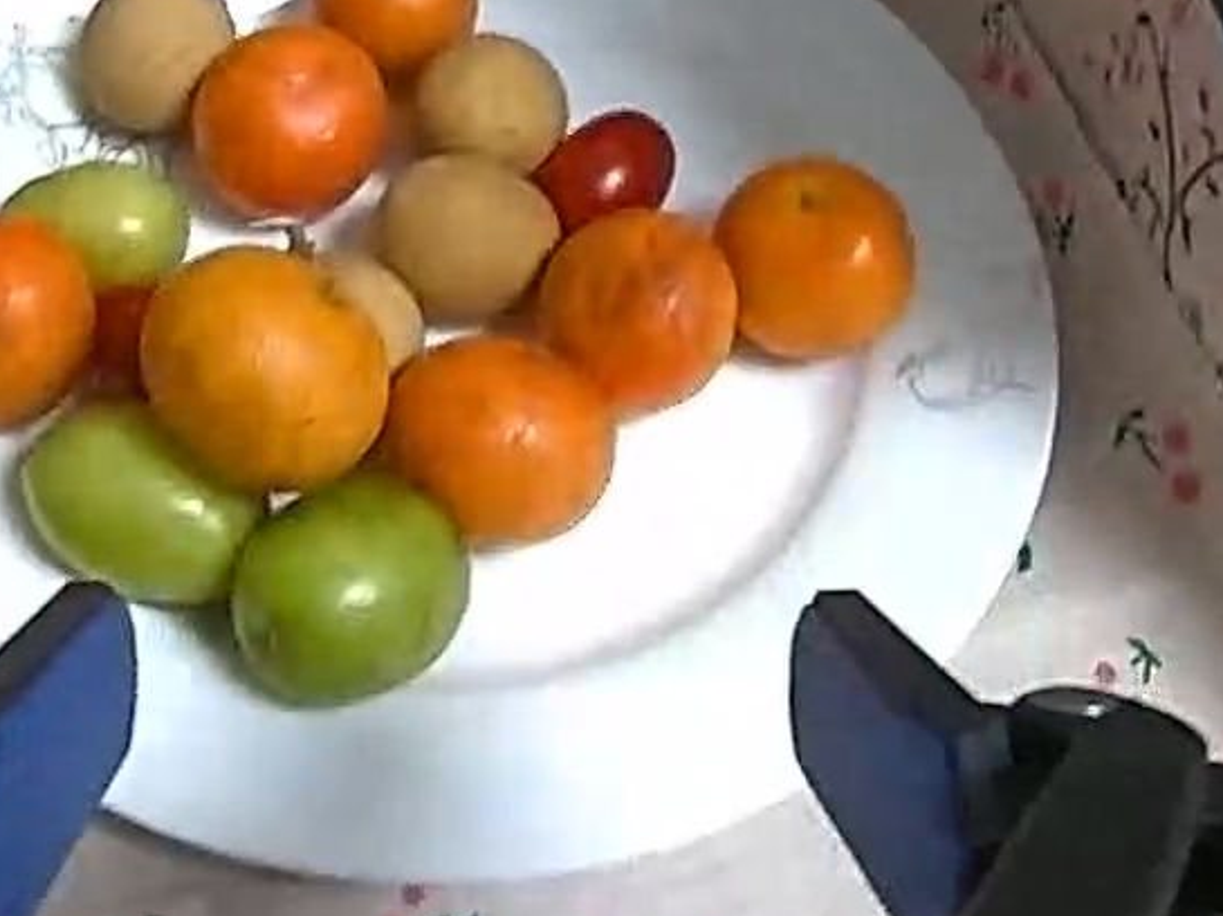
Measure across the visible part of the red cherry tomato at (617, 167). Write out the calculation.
True size ≈ 2.3 cm
Opposite edges: (553, 205), (670, 137)
Size in the image = sqrt((670 - 553)^2 + (205 - 137)^2) = 135 px
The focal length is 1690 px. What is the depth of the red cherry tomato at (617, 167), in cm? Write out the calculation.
Distance from the camera = focal length * true size / size in the image = 1690 * 2.3 / 135 = 28.8 cm
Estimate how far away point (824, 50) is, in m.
0.304
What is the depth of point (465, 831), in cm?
21.2
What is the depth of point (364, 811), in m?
0.214
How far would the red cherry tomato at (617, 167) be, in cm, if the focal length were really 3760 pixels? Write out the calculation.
Distance from the camera = focal length * true size / size in the image = 3760 * 2.3 / 135 = 64.1 cm
